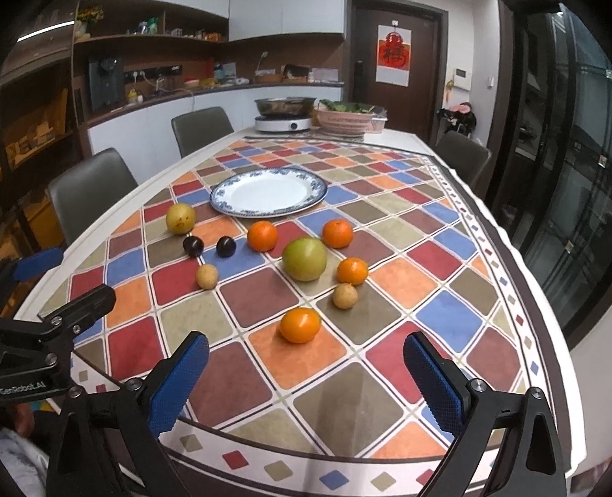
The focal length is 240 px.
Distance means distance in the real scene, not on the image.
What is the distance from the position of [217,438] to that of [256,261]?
207 mm

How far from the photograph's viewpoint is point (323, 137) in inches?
33.83

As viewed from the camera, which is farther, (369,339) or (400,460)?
(369,339)

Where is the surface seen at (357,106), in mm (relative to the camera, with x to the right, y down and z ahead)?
(223, -622, 913)

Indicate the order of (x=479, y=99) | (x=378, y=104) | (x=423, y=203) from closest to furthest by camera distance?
(x=423, y=203) < (x=479, y=99) < (x=378, y=104)

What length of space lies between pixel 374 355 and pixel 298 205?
262 millimetres

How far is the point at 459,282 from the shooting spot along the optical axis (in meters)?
0.271

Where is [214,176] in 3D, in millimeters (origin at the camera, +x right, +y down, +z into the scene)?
(-218, -175, 538)

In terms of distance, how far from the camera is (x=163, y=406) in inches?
2.33

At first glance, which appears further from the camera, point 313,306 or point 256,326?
point 313,306

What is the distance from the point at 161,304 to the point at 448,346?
1.024 feet

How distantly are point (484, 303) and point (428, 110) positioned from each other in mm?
2514

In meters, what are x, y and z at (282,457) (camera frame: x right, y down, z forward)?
(-0.017, 0.149, 0.126)

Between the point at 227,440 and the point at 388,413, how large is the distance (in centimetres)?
12.8

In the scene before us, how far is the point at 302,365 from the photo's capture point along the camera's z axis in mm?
190

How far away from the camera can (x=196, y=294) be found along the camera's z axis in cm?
25.2

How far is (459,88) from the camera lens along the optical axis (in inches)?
63.04

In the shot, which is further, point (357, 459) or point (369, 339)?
point (369, 339)

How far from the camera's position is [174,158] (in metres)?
1.229

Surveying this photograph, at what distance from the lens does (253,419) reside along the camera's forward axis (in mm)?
149

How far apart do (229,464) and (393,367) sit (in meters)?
0.160

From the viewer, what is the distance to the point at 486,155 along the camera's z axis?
1.910ft

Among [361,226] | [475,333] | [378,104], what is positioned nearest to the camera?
[475,333]
